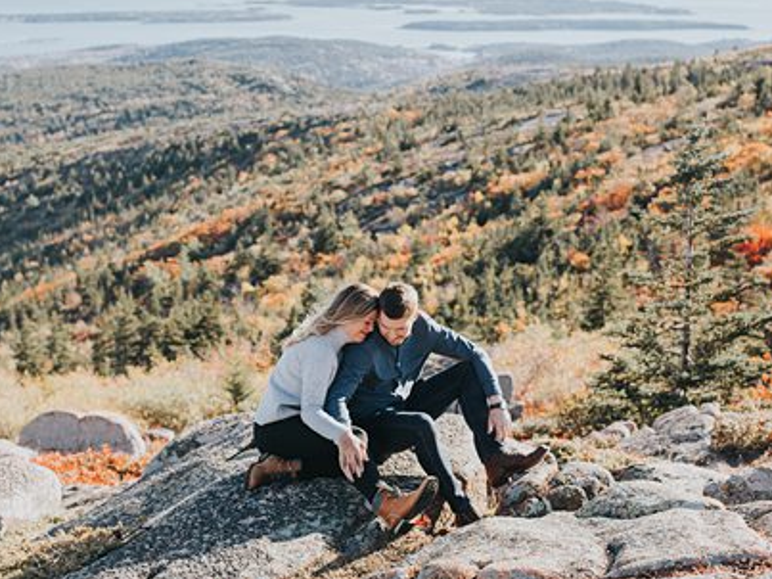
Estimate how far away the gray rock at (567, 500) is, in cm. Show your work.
Opposite edges: (547, 499), (586, 497)
Real size ~ 27.3 cm
Size in the image = sqrt((586 - 547)**2 + (499 - 497)**2) = 39 px
Focal length ~ 880 px
Depth = focal length * real size / size in the image = 880 * 27.3 / 39 = 616.0 cm
